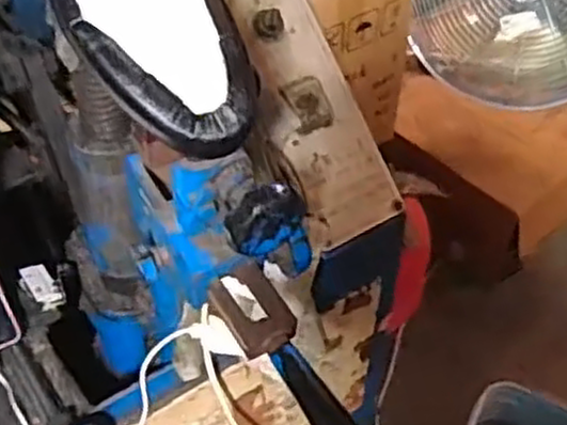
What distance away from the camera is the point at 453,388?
1.68 m

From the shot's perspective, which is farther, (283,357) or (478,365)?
(478,365)

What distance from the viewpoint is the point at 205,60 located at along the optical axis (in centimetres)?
46.0

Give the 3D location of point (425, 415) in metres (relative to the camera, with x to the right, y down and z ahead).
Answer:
(0.297, 0.426, 1.661)

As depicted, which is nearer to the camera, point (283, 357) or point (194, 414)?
point (283, 357)

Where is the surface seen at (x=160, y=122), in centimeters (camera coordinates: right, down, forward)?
(-6.8, -5.0, 44.7)

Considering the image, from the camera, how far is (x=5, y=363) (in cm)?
85.0

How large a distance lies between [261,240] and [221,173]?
0.180 feet

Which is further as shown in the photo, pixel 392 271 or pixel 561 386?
pixel 561 386

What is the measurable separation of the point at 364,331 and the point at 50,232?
486 millimetres

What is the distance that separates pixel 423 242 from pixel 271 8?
70.0 centimetres

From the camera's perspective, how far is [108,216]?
0.77 meters

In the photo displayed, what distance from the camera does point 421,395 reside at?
167.2 cm

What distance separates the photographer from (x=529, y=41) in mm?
1579

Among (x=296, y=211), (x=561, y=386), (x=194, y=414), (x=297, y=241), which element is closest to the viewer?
(x=296, y=211)

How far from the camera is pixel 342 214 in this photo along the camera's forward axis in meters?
0.92

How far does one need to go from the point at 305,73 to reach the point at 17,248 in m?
0.49

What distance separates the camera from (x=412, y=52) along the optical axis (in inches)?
64.42

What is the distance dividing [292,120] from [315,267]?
0.17 m

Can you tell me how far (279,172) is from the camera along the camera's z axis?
88.7 centimetres

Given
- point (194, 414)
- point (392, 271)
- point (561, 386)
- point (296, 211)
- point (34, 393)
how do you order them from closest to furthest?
point (296, 211) → point (34, 393) → point (194, 414) → point (392, 271) → point (561, 386)

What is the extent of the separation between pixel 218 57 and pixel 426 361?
1333mm

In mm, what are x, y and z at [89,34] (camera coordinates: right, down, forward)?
(-109, -100, 454)
